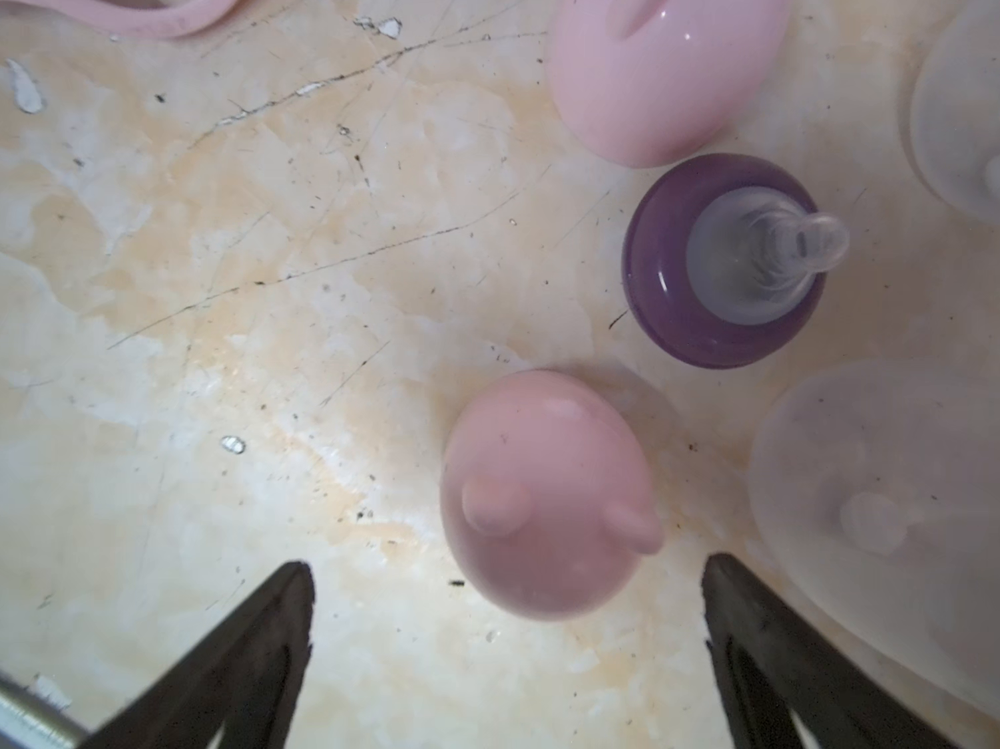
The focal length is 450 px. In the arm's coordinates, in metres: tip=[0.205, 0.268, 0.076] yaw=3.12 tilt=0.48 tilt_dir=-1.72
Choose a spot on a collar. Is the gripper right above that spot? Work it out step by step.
Collar: pixel (723, 262)
Spot straight below the gripper: (501, 562)
Offset right in the image ≈ 0.069 m
Offset up in the image ≈ 0.076 m
Image right, in the arm's axes = (cos(yaw), sin(yaw)) = (cos(3.12), sin(3.12)) = (-1.000, 0.022)
Image up, in the arm's axes = (-sin(yaw), cos(yaw)) = (-0.022, -1.000)
Move = offset right × image right + offset up × image up = 0.069 × (-1.000, 0.022) + 0.076 × (-0.022, -1.000) = (-0.071, -0.074) m
Goal = tip + move = (0.205, 0.268) + (-0.071, -0.074) = (0.134, 0.194) m
Distance to move = √((-0.071)² + (-0.074)²) = 0.103 m
Lined up (within 0.02 m)? 0.103 ≥ 0.02, so no
